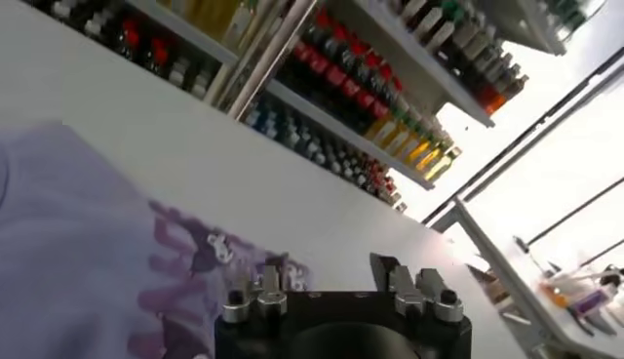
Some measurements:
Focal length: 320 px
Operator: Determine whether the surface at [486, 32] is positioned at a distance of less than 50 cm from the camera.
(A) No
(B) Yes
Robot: A
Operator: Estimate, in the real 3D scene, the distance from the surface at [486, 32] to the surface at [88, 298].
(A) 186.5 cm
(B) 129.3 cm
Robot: B
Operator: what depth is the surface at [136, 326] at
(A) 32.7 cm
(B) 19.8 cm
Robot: B
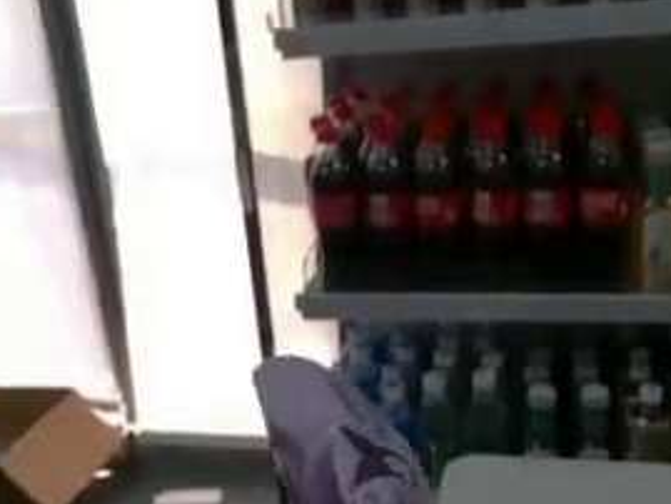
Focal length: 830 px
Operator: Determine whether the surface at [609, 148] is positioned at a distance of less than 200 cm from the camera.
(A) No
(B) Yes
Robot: B
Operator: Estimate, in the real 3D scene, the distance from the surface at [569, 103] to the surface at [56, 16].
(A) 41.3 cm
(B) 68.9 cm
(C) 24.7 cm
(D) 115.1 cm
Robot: D
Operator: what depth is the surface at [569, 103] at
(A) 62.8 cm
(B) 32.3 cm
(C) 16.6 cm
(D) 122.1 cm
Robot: D
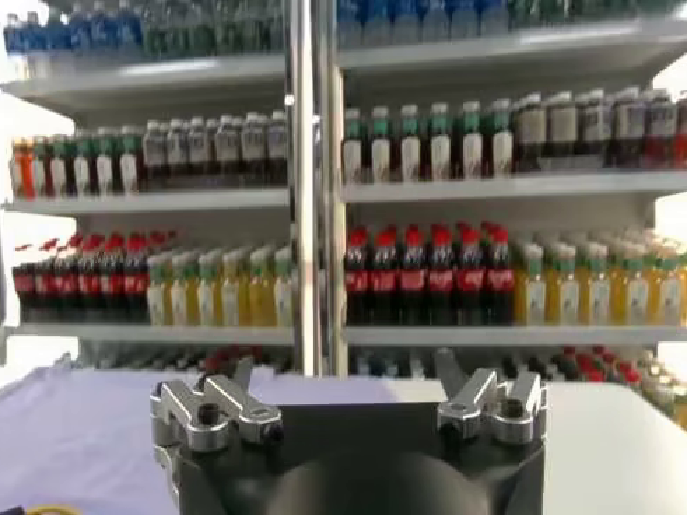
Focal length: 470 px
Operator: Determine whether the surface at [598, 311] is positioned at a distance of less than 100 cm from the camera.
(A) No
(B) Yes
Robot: B
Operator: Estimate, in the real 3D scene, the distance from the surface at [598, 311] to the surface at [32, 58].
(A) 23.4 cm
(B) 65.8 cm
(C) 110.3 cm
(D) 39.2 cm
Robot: C
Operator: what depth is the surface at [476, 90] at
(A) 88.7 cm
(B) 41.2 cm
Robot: A
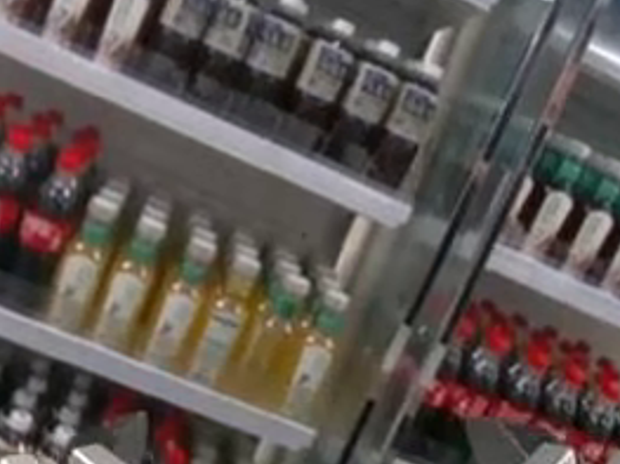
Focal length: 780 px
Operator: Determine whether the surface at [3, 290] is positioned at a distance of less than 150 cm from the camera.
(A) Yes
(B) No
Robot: A
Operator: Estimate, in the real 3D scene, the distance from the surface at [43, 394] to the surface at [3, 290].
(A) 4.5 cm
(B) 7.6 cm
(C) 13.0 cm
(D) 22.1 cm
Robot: D
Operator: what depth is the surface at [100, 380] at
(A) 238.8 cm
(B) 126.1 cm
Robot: B
